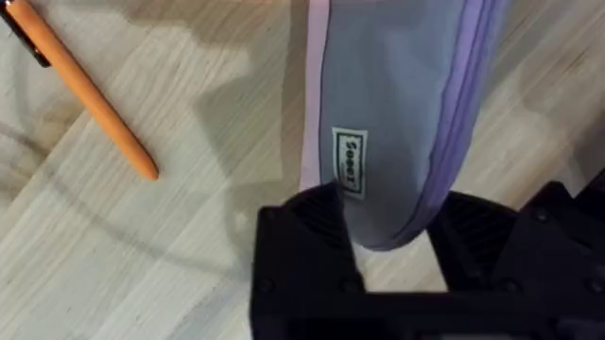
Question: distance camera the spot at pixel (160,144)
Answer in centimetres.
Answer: About 22.0 centimetres

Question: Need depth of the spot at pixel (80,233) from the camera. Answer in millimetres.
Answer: About 226 millimetres

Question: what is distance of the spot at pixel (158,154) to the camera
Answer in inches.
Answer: About 8.7 inches

